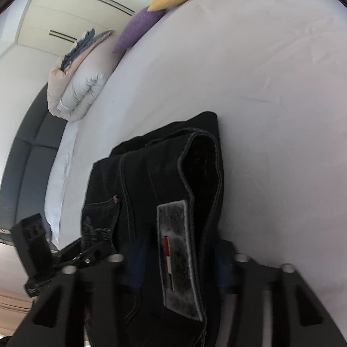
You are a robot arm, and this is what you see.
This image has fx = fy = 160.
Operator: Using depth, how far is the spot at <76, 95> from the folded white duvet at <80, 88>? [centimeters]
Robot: About 6.8 cm apart.
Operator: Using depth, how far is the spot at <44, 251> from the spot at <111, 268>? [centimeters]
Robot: About 16.0 cm apart.
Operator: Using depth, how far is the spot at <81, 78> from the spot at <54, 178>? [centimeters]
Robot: About 68.2 cm apart.
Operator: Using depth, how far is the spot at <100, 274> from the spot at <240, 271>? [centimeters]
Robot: About 6.5 cm apart.
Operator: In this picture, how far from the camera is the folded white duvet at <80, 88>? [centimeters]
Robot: The camera is 73.8 cm from the folded white duvet at <80, 88>.
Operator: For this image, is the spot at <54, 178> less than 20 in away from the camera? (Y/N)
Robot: N
